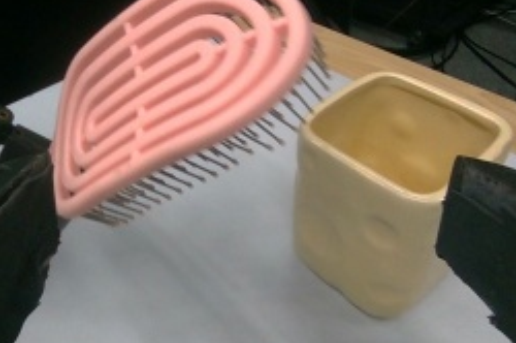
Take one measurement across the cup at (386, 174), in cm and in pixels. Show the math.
True size ≈ 12.8 cm
Opposite edges: (329, 284), (433, 86)
Size in the image = √((433 - 329)² + (284 - 86)²) = 224 px
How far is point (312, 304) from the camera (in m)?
0.275
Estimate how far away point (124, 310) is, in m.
0.285
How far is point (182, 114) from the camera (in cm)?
13.5
